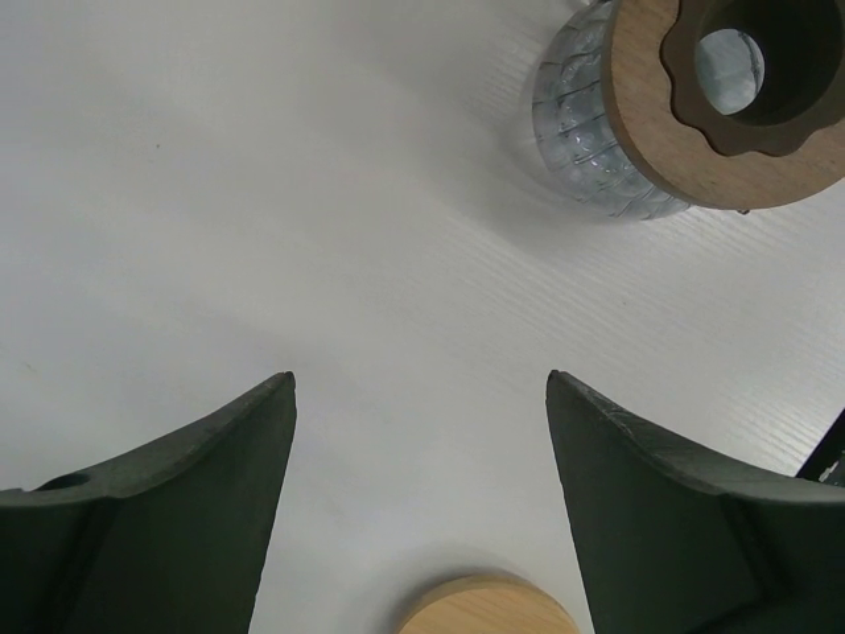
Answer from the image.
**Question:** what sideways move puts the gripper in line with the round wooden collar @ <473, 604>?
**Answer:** 0.028 m right

